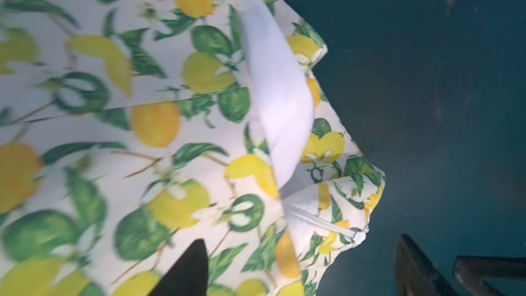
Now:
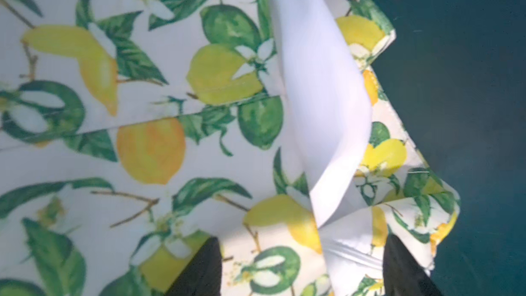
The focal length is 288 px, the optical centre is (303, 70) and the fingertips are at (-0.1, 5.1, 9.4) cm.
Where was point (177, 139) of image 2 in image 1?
[174, 116]
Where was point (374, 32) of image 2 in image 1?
[311, 45]
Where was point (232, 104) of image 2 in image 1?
[213, 93]
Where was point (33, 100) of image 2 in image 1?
[73, 85]
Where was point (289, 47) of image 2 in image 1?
[253, 54]
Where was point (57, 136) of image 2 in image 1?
[89, 110]
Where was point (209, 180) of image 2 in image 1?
[198, 144]
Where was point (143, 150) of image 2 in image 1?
[150, 123]
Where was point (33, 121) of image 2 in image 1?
[73, 99]
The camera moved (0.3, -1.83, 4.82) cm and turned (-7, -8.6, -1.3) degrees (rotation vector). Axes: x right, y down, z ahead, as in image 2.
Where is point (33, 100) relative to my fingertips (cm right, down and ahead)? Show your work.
Same point in image 1: (73, 85)
Lens distortion: small
With the camera's turn undone = (73, 85) rotated by (7, 8.6, 1.3) degrees = (136, 46)
Parallax in x = 136 - 33 = 103 px
Pixels from centre = 136 - 303 = -167 px
Depth = (focal length * move right - pixels from centre * move ahead) / parallax = (288 * 0.3 - (-167) * 4.82) / 103 = (86.4 - (-804.94)) / 103 = 891.34 / 103 = 8.7 cm
Right of the camera = (x - centre x) * depth / focal length = (33 - 303) * 8.7 / 288 = -8.2 cm
Down from the camera = (y - centre y) * depth / focal length = (100 - 70) * 8.7 / 288 = 0.9 cm
Offset = (right, down, depth) - fingertips = (-8.2, 0.9, 8.7) - (-0.1, 5.1, 9.4) = (-8.1, -4.2, -0.7) cm
Would the fingertips close on that exact spot? no
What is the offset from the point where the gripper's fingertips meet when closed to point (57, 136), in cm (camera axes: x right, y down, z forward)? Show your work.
Same point in image 1: (89, 110)
Lens distortion: small
With the camera's turn undone = (89, 110) rotated by (7, 8.6, 1.3) degrees = (151, 69)
Parallax in x = 151 - 57 = 94 px
Pixels from centre = 151 - 303 = -152 px
Depth = (focal length * move right - pixels from centre * move ahead) / parallax = (288 * 0.3 - (-152) * 4.82) / 94 = (86.4 - (-732.64)) / 94 = 819.04 / 94 = 8.7 cm
Right of the camera: about -7.5 cm
Down from the camera: about 1.8 cm
Offset = (right, down, depth) - fingertips = (-7.5, 1.8, 8.7) - (-0.1, 5.1, 9.4) = (-7.4, -3.3, -0.7) cm
Would the fingertips close on that exact spot? no
